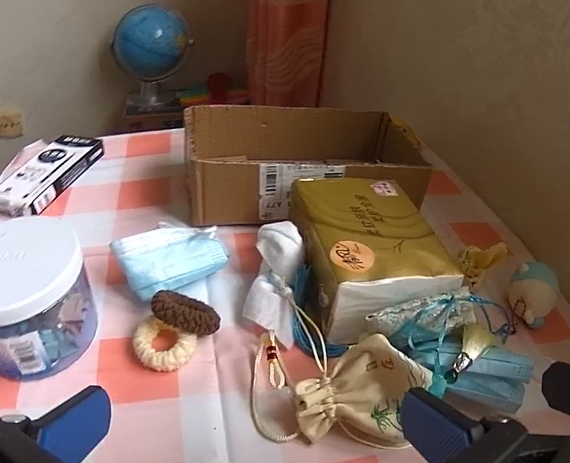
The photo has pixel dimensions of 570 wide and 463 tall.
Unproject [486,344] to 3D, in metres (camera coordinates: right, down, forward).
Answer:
(0.127, 0.067, 0.253)

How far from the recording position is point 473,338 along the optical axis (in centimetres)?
25.3

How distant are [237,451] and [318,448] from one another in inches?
1.86

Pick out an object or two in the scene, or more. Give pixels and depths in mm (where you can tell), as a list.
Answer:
- cream drawstring pouch [360,392]: 242 mm
- counter [165,392]: 258 mm
- brown scrunchie [185,311]: 277 mm
- cream scrunchie [165,345]: 289 mm
- open cardboard box [303,163]

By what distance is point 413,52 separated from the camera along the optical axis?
2.080 feet

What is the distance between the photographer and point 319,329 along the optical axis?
31.0 cm

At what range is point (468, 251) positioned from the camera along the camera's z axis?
0.374m

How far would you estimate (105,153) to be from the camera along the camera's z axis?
0.517 metres

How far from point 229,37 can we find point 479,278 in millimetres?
1165

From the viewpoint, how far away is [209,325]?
0.939 ft

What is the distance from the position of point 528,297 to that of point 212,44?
1.208m

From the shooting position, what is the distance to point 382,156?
1.687 feet

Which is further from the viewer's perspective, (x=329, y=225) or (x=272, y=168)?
(x=272, y=168)

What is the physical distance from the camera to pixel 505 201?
475 mm

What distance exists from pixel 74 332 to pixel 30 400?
2.19 inches

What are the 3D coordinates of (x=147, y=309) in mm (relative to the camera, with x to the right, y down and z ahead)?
(-101, 57, 316)

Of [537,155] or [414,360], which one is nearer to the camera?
[414,360]

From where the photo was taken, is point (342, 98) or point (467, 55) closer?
point (467, 55)
